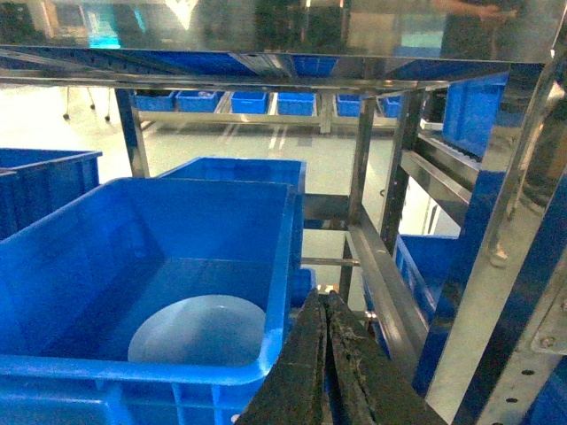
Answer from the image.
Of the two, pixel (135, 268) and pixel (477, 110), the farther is pixel (477, 110).
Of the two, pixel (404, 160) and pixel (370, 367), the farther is pixel (404, 160).
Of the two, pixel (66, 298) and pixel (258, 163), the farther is pixel (258, 163).
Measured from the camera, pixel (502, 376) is 15.0 inches away.
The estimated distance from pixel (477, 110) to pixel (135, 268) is 32.9 inches.
